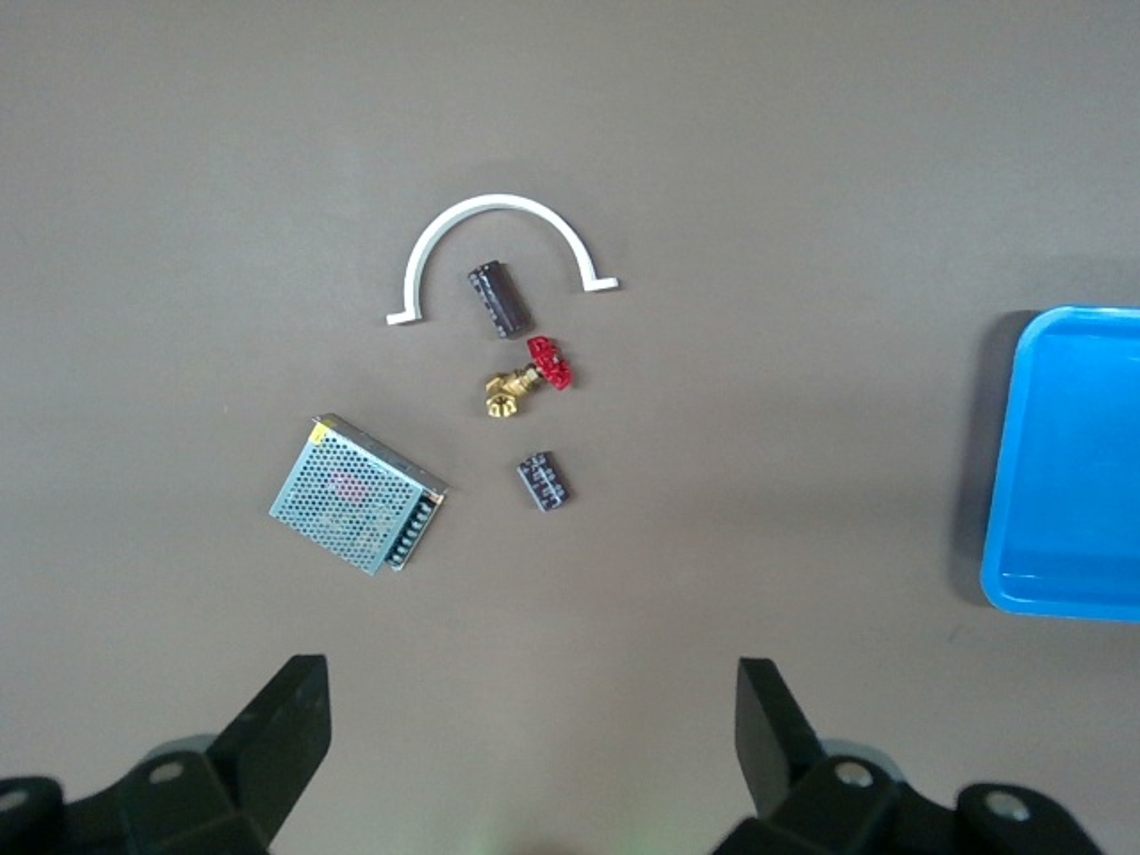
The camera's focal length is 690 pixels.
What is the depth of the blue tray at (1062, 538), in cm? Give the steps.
True size ≈ 26.4 cm
Opposite edges: (1060, 307), (1060, 615)
Size in the image = 615 − 307 = 308 px
Distance from the camera = focal length × true size / size in the image = 690 × 26.4 / 308 = 59.1 cm
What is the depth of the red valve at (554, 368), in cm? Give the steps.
True size ≈ 4.9 cm
Opposite edges: (533, 338), (566, 386)
Size in the image = √((566 − 533)² + (386 − 338)²) = 58 px
Distance from the camera = focal length × true size / size in the image = 690 × 4.9 / 58 = 58.3 cm
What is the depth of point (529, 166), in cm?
58.8
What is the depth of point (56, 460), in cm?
65.9
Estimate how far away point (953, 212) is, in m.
0.573
